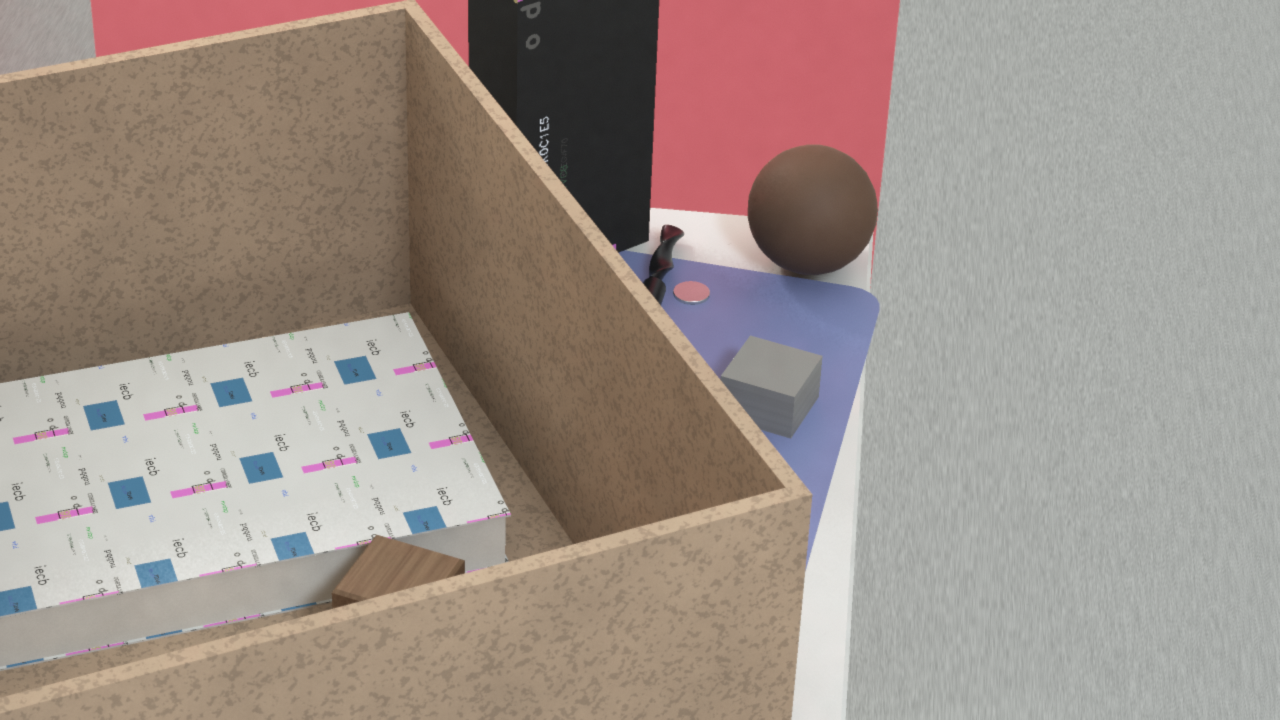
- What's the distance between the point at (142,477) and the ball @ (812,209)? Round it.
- Approximately 0.4 m
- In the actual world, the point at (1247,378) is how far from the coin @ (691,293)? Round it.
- Approximately 1.2 m
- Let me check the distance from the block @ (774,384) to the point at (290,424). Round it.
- Approximately 0.2 m
